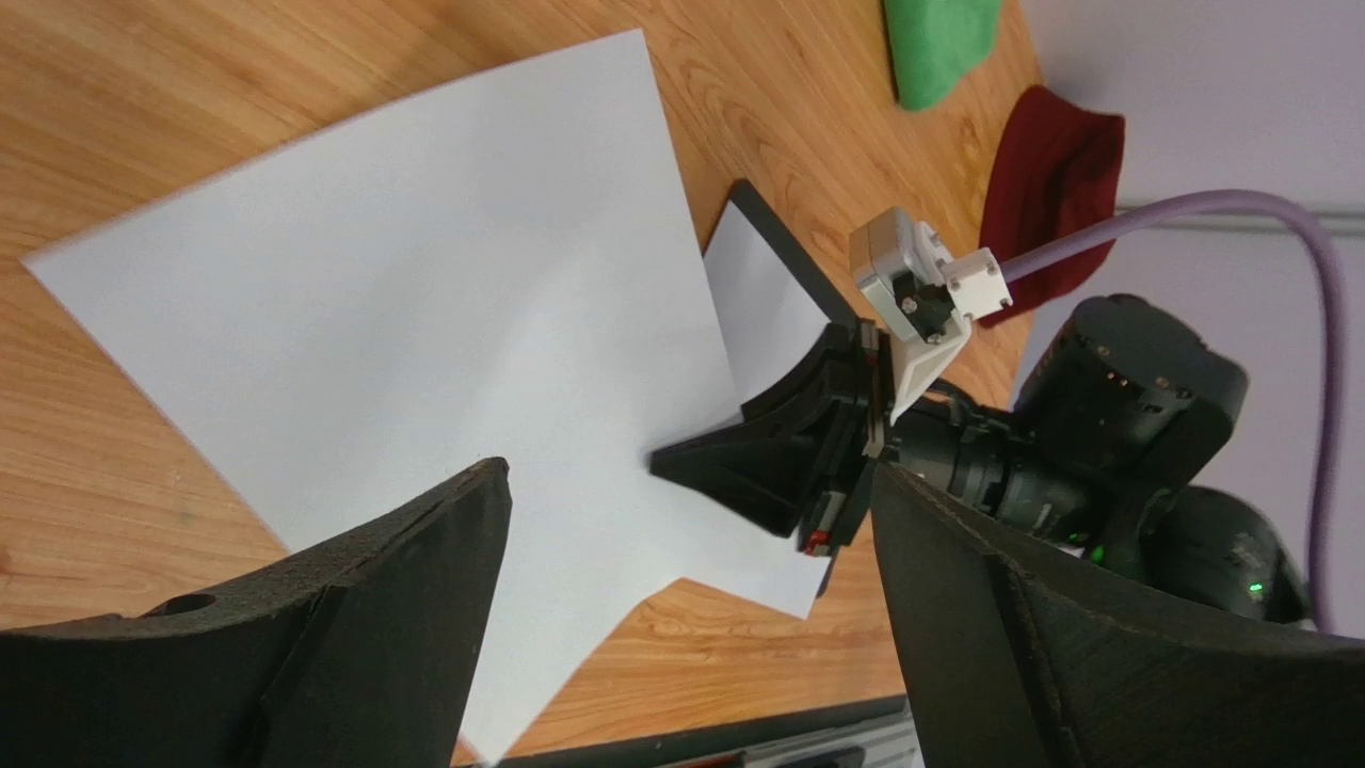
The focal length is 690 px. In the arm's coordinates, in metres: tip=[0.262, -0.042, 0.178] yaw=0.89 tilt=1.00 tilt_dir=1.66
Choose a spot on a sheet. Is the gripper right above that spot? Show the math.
Sheet: pixel (417, 272)
Where the gripper would land: (350, 360)
Offset right in the picture ≈ 0.029 m
Offset up in the picture ≈ 0.031 m
Picture right, in the arm's axes = (cos(yaw), sin(yaw)) = (cos(0.89), sin(0.89)) = (0.629, 0.777)
Picture up, in the arm's axes = (-sin(yaw), cos(yaw)) = (-0.777, 0.629)
Move = offset right * picture right + offset up * picture up = 0.029 * (0.629, 0.777) + 0.031 * (-0.777, 0.629) = (-0.006, 0.042) m
Goal = tip + move = (0.262, -0.042) + (-0.006, 0.042) = (0.256, 0.000) m
Distance to move = sqrt((-0.006)^2 + 0.042^2) = 0.042 m
Lined up (within 0.02 m)? 0.042 >= 0.02, so no
